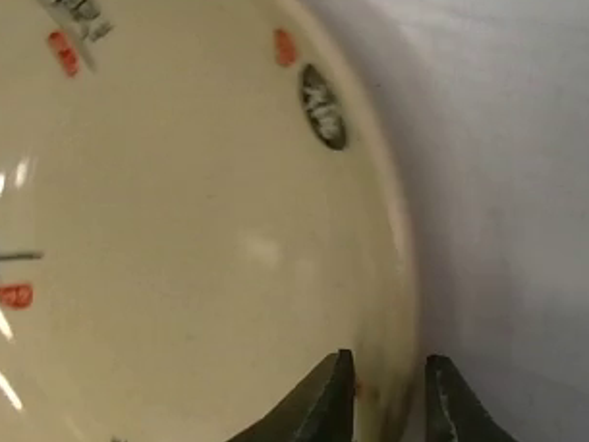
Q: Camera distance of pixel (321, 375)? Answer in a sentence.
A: I'd say 13.2 centimetres.
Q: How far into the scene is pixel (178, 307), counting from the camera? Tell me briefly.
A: About 18.5 centimetres from the camera.
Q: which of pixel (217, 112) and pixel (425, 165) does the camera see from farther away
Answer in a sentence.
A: Pixel (217, 112) is more distant.
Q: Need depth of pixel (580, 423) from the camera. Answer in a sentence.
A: Pixel (580, 423) sits about 13.1 centimetres away.
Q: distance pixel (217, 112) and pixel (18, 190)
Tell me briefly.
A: About 6.9 centimetres.
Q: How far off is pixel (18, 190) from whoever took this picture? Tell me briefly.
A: Roughly 20.9 centimetres from the viewpoint.
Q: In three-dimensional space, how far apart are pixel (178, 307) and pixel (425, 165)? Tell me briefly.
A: Roughly 7.2 centimetres.
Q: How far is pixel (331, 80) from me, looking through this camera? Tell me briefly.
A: 14.7 centimetres from the camera.
